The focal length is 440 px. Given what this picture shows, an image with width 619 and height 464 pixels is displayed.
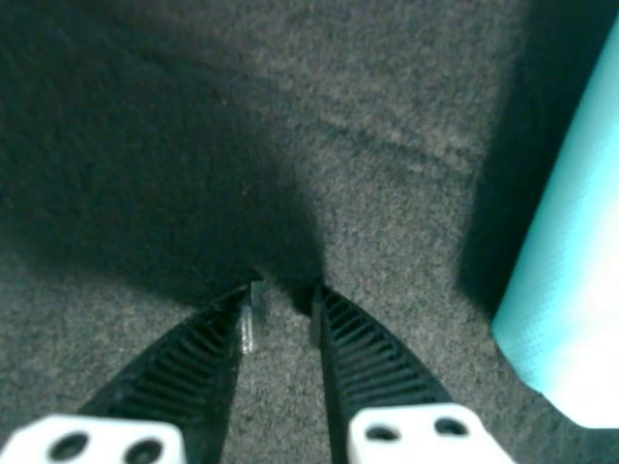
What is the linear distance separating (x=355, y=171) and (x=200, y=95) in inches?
2.10

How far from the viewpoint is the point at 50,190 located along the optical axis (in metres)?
0.139

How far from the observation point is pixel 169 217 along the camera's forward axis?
0.141 metres

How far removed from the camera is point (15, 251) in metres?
0.142

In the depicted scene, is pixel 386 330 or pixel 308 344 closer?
pixel 386 330

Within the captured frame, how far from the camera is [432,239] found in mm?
145

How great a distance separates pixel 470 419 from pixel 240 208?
89 mm

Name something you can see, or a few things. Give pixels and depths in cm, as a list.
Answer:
- teal shirt (571,291): 12.6 cm

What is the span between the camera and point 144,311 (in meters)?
0.147

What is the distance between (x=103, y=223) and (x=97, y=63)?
0.160 feet

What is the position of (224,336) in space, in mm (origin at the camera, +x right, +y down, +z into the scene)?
(-18, 27, 106)

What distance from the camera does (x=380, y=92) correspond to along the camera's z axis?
5.33 inches

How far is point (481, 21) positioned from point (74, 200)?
136 mm

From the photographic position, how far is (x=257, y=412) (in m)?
0.157

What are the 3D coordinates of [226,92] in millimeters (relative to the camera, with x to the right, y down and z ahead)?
(-22, -41, 134)

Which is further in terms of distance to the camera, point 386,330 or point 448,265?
point 448,265

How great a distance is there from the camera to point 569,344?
129 mm
